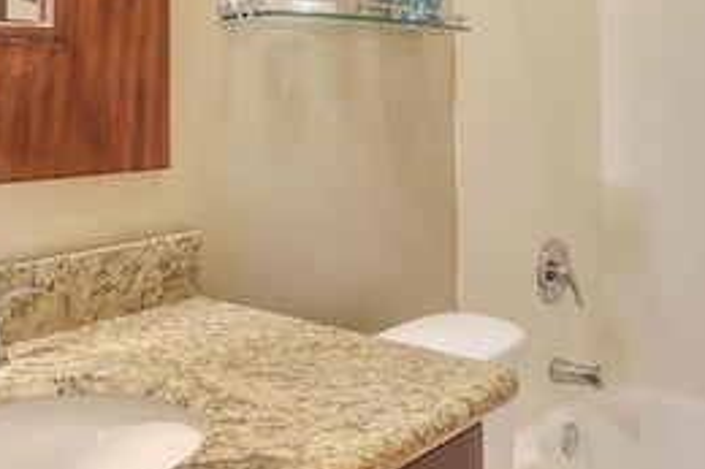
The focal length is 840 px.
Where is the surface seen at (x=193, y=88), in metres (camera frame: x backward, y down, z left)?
(-1.24, -0.22, 0.24)

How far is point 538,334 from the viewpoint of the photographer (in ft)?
6.88

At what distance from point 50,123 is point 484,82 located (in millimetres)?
1090

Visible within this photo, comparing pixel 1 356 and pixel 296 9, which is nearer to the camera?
pixel 1 356

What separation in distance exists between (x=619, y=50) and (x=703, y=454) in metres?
1.08

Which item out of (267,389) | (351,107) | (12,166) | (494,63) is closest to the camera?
(267,389)

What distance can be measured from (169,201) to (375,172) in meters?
0.49

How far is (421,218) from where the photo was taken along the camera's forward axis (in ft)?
5.63

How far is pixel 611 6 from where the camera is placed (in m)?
2.32

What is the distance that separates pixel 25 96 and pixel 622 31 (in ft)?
5.82

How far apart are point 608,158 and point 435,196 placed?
0.85 m

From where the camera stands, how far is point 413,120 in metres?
1.68

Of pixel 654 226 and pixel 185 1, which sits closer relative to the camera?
pixel 185 1

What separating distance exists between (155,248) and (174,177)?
0.40 feet

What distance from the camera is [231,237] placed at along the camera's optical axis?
1.33m

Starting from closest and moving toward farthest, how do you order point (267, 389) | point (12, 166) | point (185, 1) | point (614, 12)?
point (267, 389) < point (12, 166) < point (185, 1) < point (614, 12)

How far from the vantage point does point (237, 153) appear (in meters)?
1.32

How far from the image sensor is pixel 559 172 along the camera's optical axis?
7.17 ft

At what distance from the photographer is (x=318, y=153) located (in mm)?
1470

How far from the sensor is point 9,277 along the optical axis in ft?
3.27

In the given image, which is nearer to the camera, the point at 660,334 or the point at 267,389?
the point at 267,389

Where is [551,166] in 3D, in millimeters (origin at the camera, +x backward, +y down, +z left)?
(-2155, -178, -501)

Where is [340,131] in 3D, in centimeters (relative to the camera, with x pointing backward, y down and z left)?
(-151, -19, 2)
